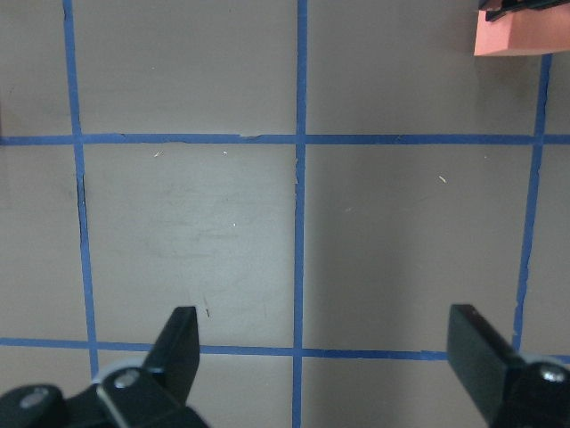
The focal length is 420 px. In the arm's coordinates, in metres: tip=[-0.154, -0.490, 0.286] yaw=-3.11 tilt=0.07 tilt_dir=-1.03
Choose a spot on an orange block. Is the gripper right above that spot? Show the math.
Orange block: pixel (527, 31)
Going straight down, the gripper lands at: (319, 209)
Offset right in the picture ≈ 0.175 m
Offset up in the picture ≈ 0.159 m
Picture right, in the arm's axes = (cos(yaw), sin(yaw)) = (cos(-3.11), sin(-3.11)) = (-1.000, -0.032)
Picture up, in the arm's axes = (-sin(yaw), cos(yaw)) = (0.032, -1.000)
Move = offset right × picture right + offset up × picture up = 0.175 × (-1.000, -0.032) + 0.159 × (0.032, -1.000) = (-0.170, -0.165) m
Goal = tip + move = (-0.154, -0.490) + (-0.170, -0.165) = (-0.324, -0.655) m
Distance to move = √((-0.170)² + (-0.165)²) = 0.237 m
Lined up (within 0.02 m)? 0.237 ≥ 0.02, so no
